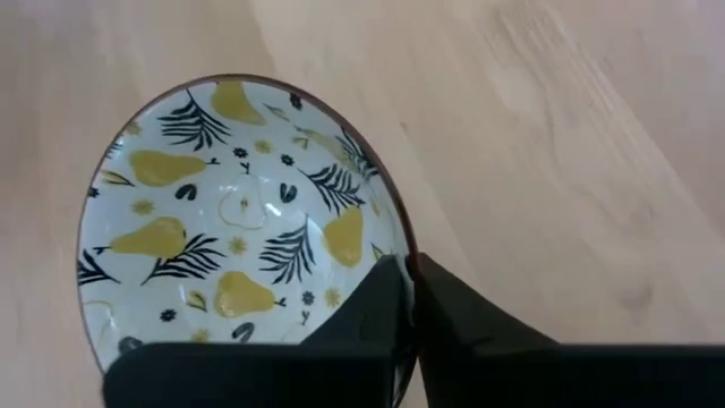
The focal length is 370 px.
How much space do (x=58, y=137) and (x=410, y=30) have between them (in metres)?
0.20

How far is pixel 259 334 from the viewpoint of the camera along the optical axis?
0.443 feet

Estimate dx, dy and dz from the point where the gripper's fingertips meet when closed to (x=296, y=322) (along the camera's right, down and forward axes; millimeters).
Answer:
(-37, 25, 26)

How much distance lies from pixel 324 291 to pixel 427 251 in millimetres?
50

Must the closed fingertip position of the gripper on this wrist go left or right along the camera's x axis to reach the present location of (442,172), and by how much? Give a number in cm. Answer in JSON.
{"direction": "right", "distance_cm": 2.4}

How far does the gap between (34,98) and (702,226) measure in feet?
1.12

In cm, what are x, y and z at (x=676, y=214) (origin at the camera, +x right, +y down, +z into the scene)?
(12.7, 0.4, 14.8)

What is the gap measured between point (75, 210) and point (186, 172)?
0.10 m

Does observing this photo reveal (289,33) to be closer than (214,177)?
No

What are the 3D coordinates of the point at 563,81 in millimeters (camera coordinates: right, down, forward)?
(92, -58, 169)

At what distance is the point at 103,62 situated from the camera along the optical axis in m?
0.21

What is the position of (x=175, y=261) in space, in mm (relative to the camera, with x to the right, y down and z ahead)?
(-74, 21, 141)

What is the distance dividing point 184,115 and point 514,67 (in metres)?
0.15

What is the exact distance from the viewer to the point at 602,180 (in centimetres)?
15.5

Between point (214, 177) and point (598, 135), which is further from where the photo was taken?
point (598, 135)

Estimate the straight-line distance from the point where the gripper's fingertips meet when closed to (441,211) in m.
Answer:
0.06

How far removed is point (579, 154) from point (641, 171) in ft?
0.08

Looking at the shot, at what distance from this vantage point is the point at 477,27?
7.18 inches

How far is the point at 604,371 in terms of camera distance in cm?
3.5

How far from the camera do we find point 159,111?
12.4cm

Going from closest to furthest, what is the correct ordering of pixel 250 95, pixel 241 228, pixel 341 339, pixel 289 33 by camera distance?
pixel 341 339 < pixel 250 95 < pixel 241 228 < pixel 289 33

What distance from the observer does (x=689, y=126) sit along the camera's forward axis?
0.16m

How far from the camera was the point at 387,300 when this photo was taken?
2.90 inches

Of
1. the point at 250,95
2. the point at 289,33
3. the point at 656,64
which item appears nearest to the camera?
the point at 250,95

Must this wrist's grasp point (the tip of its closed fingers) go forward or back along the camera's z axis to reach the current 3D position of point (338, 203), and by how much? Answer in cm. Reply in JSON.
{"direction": "forward", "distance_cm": 2.1}

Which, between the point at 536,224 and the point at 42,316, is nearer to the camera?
the point at 536,224

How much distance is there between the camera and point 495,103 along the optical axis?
0.17 meters
